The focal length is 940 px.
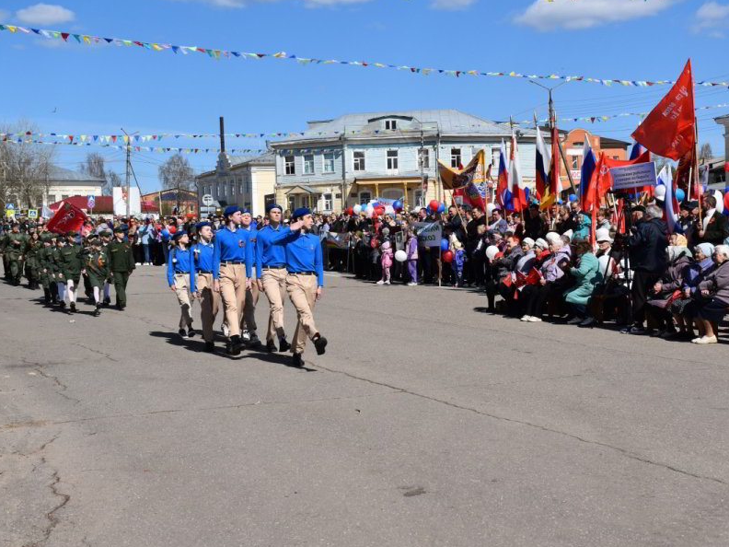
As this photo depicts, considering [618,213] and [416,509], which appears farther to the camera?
[618,213]

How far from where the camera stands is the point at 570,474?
607 cm

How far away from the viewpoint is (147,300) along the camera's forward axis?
67.2 ft

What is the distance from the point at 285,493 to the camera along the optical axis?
19.0 feet

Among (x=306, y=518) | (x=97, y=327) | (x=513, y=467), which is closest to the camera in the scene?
(x=306, y=518)

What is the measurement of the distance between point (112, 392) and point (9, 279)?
20734 millimetres

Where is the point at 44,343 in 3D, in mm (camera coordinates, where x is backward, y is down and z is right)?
(-13597, 1022, -4643)

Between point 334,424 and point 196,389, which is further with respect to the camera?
point 196,389

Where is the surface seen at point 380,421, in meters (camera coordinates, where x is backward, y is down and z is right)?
(-7.81, 1.23, 0.13)

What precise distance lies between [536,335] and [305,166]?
6413 centimetres

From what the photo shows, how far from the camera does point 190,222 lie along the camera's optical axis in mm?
38056

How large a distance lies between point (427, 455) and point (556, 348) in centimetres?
572

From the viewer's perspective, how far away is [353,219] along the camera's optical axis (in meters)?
28.3

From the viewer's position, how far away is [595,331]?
44.7 ft

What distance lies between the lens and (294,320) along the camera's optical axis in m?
15.5

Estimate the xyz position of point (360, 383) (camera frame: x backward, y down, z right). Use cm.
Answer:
(-964, 113, -4)

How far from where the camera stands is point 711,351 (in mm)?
11418

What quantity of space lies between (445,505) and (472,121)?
72.1m

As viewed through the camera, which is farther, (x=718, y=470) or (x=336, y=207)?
(x=336, y=207)

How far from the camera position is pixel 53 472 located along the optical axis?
6502 mm

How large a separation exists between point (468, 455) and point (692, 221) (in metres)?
9.86

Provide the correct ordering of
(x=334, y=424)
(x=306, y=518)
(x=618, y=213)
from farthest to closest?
(x=618, y=213) → (x=334, y=424) → (x=306, y=518)

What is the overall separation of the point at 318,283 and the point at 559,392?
11.1 ft
